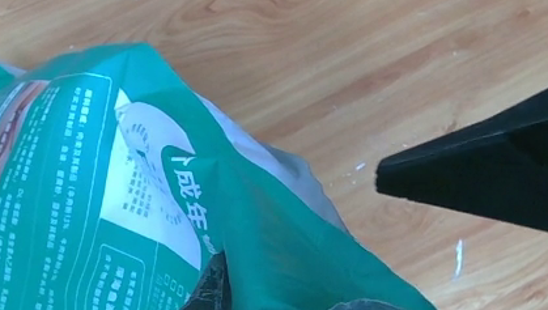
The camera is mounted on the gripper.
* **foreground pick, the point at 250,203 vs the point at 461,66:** point at 250,203
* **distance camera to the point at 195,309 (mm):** 101
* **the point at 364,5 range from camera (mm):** 457
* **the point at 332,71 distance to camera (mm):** 452
